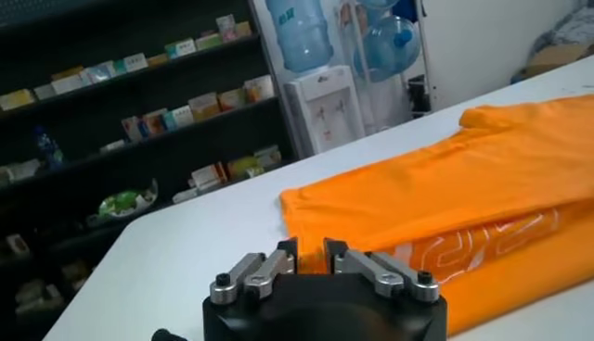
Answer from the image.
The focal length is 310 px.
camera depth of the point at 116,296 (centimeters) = 36.6
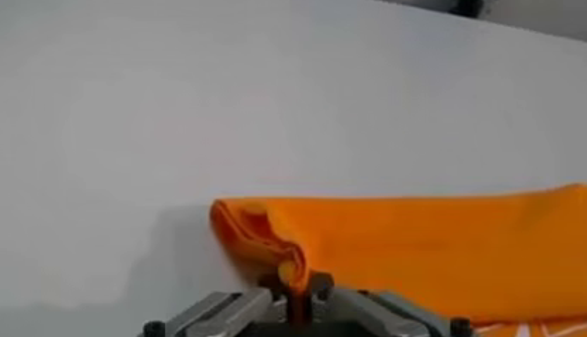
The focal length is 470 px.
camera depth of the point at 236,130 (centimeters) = 32.3
